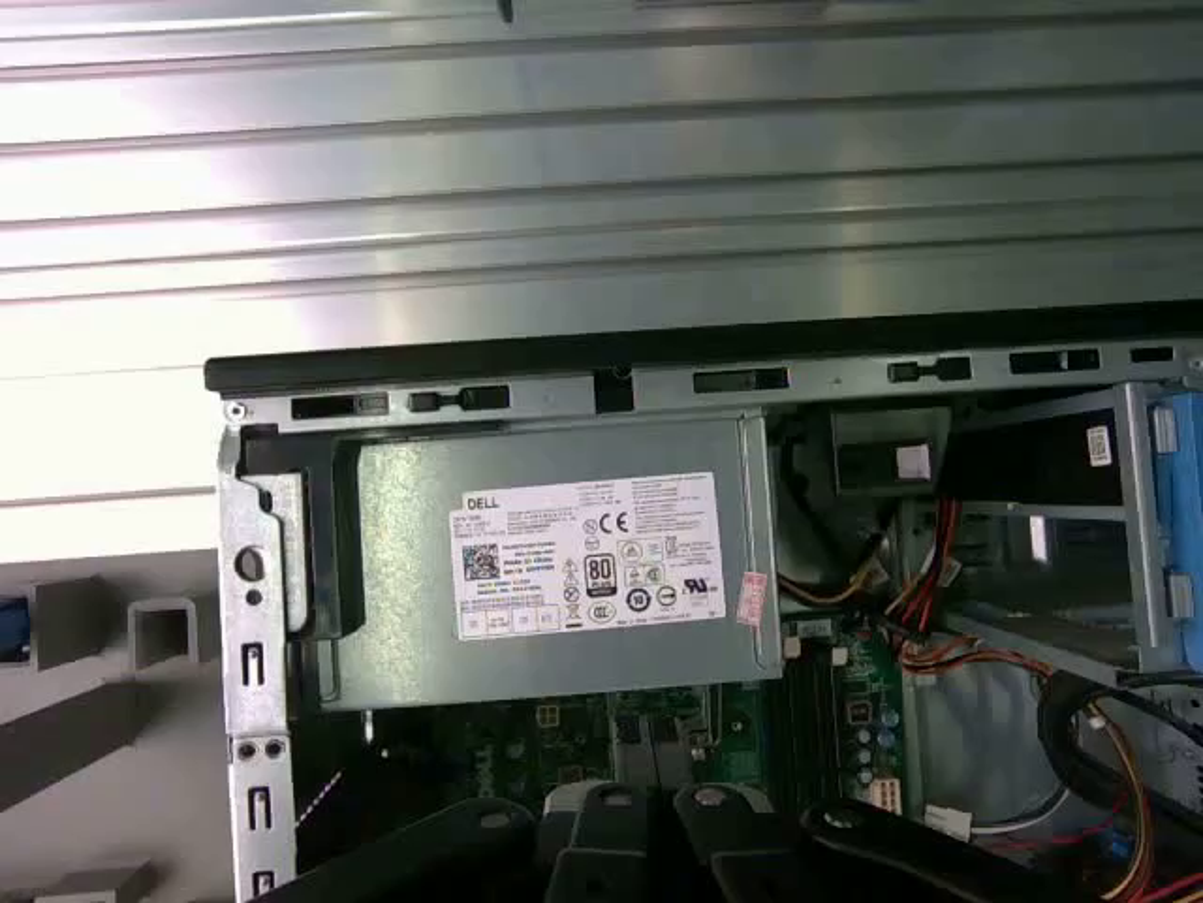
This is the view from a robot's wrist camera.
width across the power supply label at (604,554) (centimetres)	4
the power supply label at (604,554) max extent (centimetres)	8
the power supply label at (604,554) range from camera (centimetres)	22
